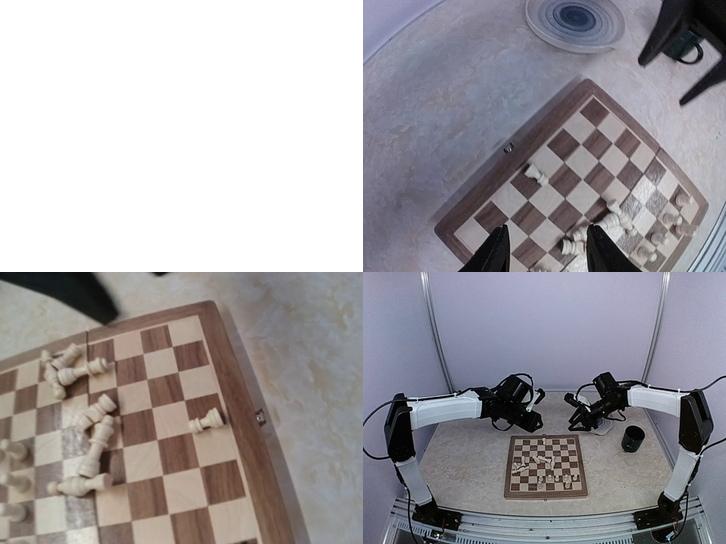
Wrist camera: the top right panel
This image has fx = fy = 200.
Operator: Measured only along the gripper's pointing direction, how far away from the fingertips is the round grey-ringed plate near <539, 26>?
Robot: Approx. 29.5 cm
Operator: In the wrist camera image, what side-to-side and up-down translation aligns the tool tip with the round grey-ringed plate near <539, 26>?
Robot: Left 0.9 cm; up 12.1 cm
